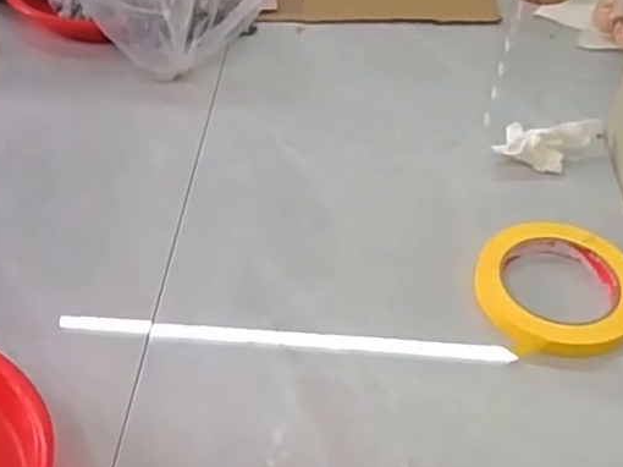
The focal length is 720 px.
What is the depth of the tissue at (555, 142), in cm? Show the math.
Endpoints: (492, 146), (592, 142)
Physical size ≈ 8.4 cm
Size in pixels = √((592 − 492)² + (146 − 142)²) = 100 px
Distance = focal length × physical size / size in pixels = 720 × 8.4 / 100 = 60.5 cm
